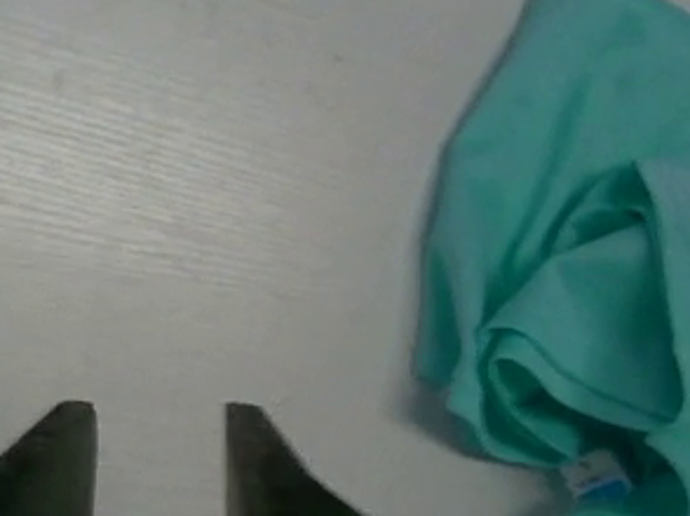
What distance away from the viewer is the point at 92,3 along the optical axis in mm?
336

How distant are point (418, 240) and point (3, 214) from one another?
6.59 inches

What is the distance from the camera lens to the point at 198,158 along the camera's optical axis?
0.351m

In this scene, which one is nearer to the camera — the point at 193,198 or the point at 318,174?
the point at 193,198

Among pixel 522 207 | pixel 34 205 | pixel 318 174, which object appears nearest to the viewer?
pixel 34 205

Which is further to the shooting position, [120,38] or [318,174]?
[318,174]

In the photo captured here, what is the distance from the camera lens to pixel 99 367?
331mm

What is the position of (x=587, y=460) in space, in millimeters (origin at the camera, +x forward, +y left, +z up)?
(379, -94, -81)

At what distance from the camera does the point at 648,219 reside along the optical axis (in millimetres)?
368

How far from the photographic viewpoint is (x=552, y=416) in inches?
14.67

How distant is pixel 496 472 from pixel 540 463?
2.3 cm

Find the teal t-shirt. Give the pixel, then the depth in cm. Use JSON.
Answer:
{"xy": [679, 313], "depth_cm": 34.4}

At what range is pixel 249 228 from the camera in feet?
1.176

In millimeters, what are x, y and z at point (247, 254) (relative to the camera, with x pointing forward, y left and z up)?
(358, 38, 1)

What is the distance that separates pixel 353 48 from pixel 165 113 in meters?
0.083

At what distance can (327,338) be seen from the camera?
37.1 centimetres

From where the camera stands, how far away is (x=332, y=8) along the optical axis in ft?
1.236

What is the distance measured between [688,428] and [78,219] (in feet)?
0.750
